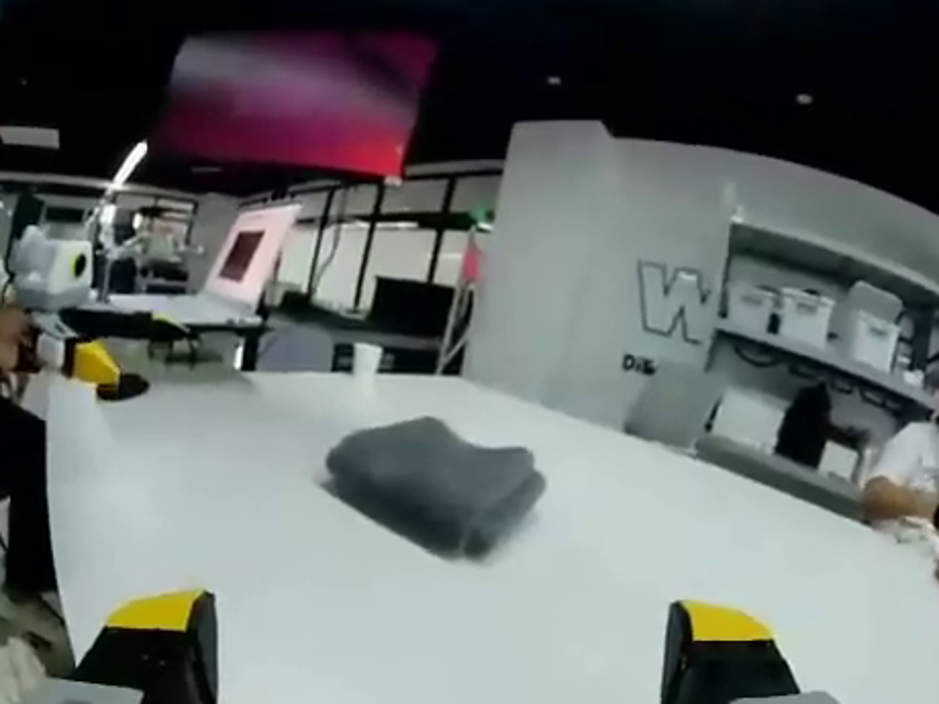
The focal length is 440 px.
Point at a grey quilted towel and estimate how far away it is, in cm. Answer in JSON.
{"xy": [450, 494], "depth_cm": 39.1}
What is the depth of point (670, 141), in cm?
237.8
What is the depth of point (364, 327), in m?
2.88
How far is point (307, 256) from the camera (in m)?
5.43
